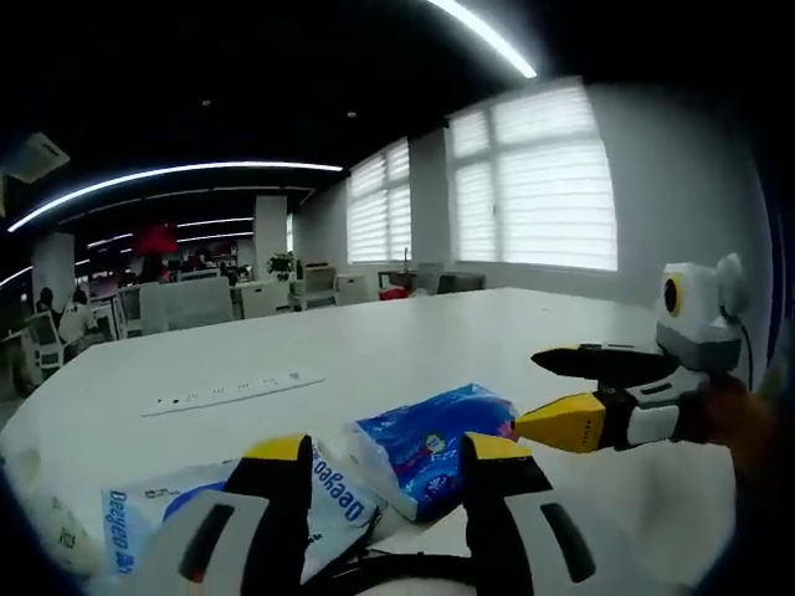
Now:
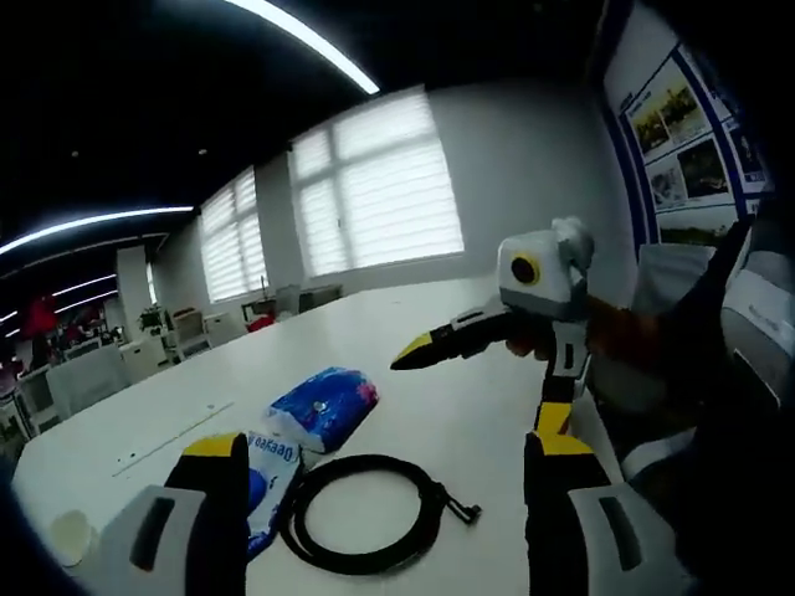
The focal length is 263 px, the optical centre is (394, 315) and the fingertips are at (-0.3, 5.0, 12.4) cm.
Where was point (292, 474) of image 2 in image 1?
[348, 544]
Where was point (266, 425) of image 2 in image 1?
[347, 439]
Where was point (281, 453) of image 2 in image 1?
[344, 505]
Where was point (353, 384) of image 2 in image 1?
[496, 419]
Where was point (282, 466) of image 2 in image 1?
[339, 525]
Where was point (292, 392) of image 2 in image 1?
[401, 414]
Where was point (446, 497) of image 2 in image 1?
out of view
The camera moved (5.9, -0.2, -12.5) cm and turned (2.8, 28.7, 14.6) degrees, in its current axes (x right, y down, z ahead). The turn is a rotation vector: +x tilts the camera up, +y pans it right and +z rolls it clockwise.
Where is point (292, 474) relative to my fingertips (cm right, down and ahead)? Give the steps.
In image 1: (348, 544)
Lens distortion: too large to triangulate
Depth by eye: about 21.2 cm
Right of the camera: about -10.1 cm
Down from the camera: about 15.9 cm
Offset = (right, down, depth) - fingertips = (-10.1, 15.9, 21.2) - (-0.3, 5.0, 12.4) = (-9.8, 10.9, 8.8) cm
Between the fingers? no
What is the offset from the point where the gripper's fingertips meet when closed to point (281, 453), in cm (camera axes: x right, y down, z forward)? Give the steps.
In image 1: (344, 505)
Lens distortion: significant, but it mostly cancels in the depth
Corrected for the turn = (344, 505) rotated by (-2.8, -28.7, -14.6) degrees = (247, 596)
Shift in y = 596 - 453 = 143 px
Pixels from centre = 596 - 315 = 281 px
Depth = (focal length * move down - pixels from centre * move ahead) / shift = (263 * (-0.2) - 281 * (-12.5)) / 143 = (-52.6 - (-3512.5)) / 143 = 3459.9 / 143 = 24.2 cm
Right of the camera: about -12.4 cm
Down from the camera: about 15.3 cm
Offset = (right, down, depth) - fingertips = (-12.4, 15.3, 24.2) - (-0.3, 5.0, 12.4) = (-12.1, 10.3, 11.8) cm
Between the fingers? no
